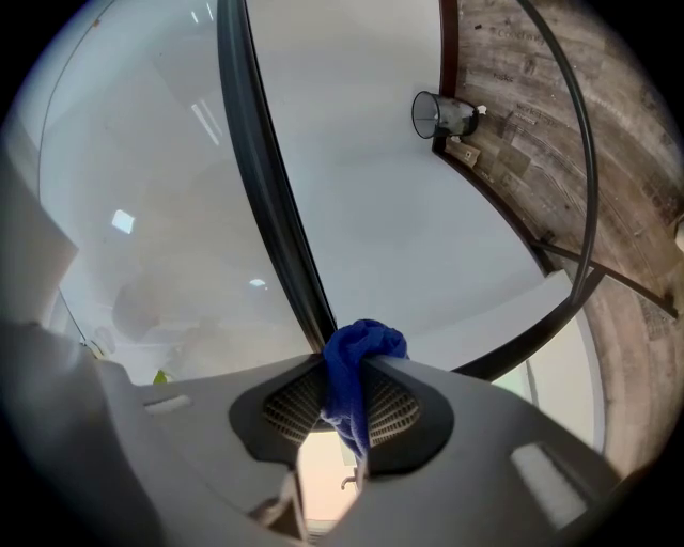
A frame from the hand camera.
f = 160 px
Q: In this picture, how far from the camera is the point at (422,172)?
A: 64.0 centimeters
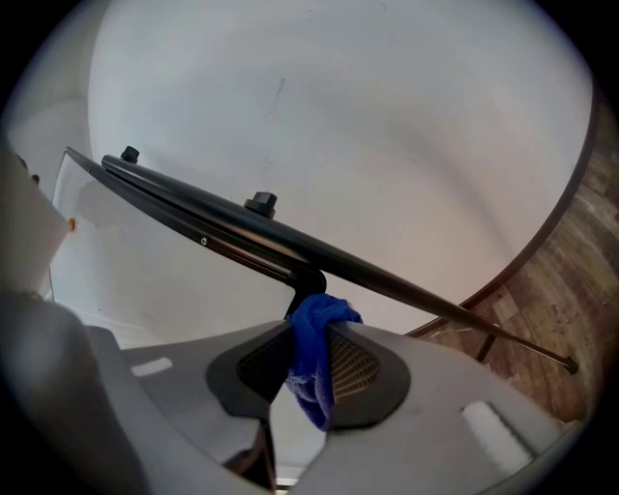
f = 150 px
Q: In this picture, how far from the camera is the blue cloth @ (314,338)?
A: 9.6 centimeters
